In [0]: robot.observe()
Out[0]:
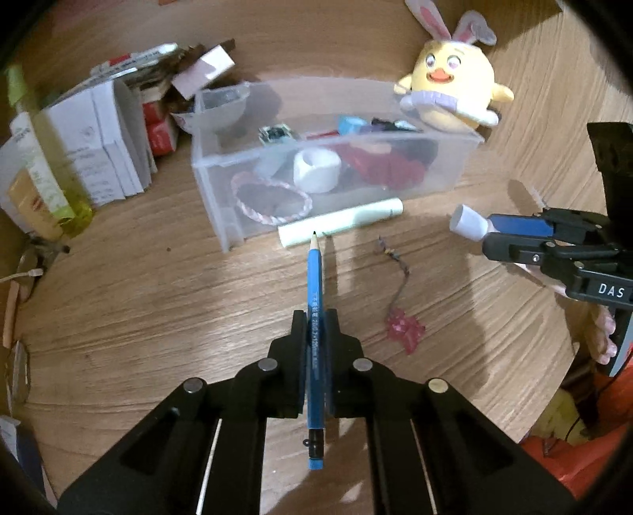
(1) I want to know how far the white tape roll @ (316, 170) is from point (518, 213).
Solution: about 0.283 m
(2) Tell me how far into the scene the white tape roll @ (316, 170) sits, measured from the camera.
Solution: about 0.151 m
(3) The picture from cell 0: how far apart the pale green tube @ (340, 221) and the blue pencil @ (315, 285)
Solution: about 0.064 m
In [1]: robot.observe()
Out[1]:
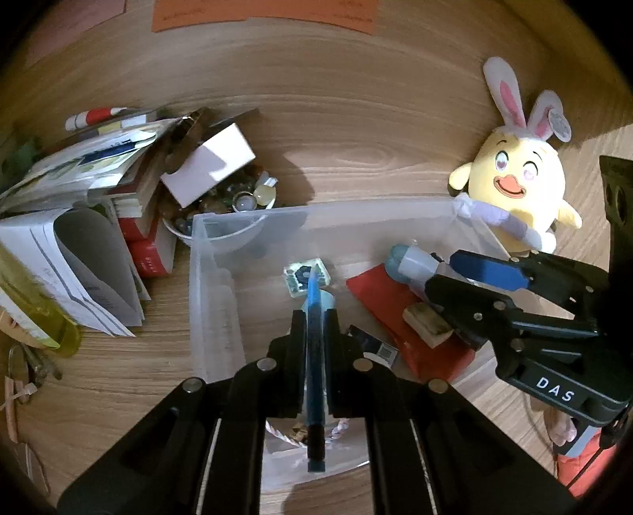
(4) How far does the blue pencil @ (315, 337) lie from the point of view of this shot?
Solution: about 0.113 m
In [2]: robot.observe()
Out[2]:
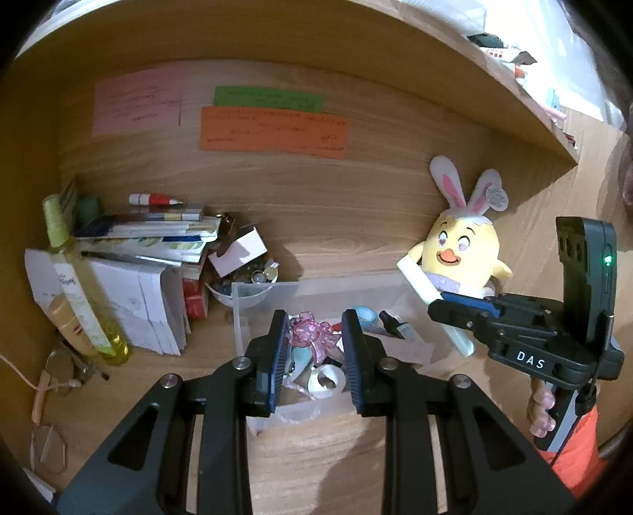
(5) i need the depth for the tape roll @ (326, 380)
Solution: about 0.246 m
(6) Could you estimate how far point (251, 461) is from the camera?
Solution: about 0.171 m
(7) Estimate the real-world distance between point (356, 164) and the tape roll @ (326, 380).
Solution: about 0.306 m
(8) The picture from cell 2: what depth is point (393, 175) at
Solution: about 0.384 m
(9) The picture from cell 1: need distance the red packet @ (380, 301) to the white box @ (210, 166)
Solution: about 0.180 m
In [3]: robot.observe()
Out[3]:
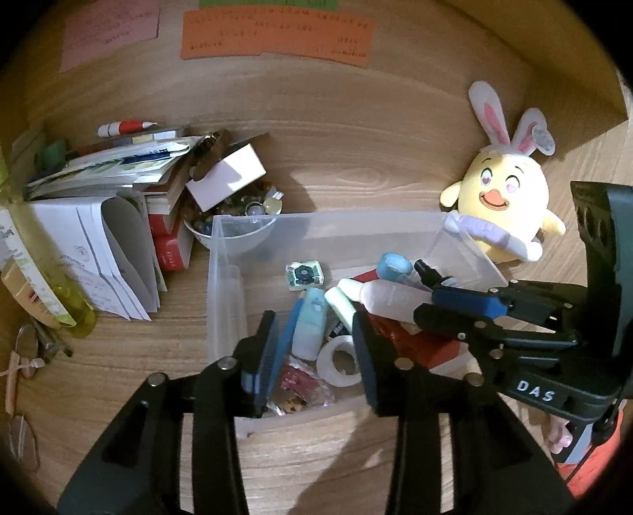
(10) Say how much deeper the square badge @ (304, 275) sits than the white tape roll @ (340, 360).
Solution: about 0.060 m
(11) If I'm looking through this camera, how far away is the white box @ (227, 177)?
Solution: about 0.206 m
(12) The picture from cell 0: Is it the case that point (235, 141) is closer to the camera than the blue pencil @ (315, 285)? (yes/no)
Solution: no
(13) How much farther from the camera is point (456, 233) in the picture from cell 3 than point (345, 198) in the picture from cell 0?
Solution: 0.061 m
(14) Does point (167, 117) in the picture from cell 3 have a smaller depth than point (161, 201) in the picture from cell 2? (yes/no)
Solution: yes
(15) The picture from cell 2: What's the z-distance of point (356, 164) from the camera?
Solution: about 0.357 m
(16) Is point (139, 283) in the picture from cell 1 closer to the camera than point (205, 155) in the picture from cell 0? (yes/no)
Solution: no
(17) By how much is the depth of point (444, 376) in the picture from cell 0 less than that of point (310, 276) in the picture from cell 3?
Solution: 0.110 m
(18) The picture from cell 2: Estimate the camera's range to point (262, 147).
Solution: about 0.306 m
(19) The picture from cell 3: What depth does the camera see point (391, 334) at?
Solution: about 0.197 m
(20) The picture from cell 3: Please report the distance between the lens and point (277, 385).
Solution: about 0.167 m
